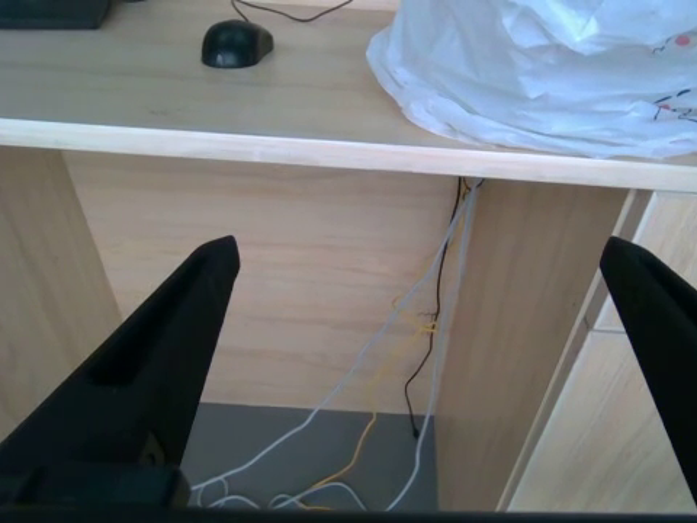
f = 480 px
Quick one: depth of the surface at (379,475)? (in inches) Answer in JSON.
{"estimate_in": 41.1}

Give me the depth of the surface at (256,230). (in inches) Answer in JSON.
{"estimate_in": 34.8}

What's the distance between the surface at (446,390) and the surface at (270,188)? (in inches) Answer in JSON.
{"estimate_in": 21.0}

Looking at this photo, is the surface at (270,188) or the surface at (420,416) farther from where the picture was taken? Answer in JSON.
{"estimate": "surface at (420,416)"}

